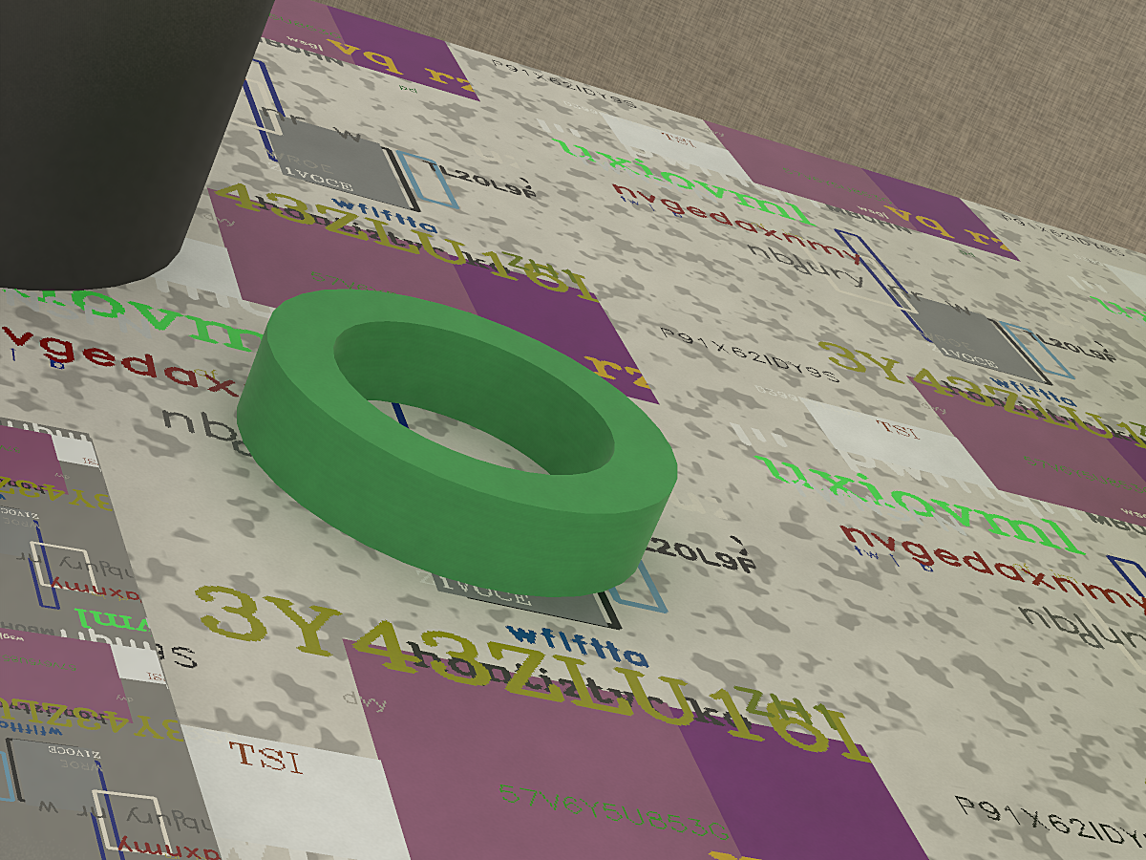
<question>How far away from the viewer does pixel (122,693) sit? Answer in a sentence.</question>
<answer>The depth is 454mm.</answer>
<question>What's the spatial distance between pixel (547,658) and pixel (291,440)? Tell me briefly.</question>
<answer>82mm or so.</answer>
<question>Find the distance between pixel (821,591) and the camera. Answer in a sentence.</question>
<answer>I'd estimate 649mm.</answer>
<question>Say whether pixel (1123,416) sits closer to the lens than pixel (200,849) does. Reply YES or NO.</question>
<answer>NO</answer>
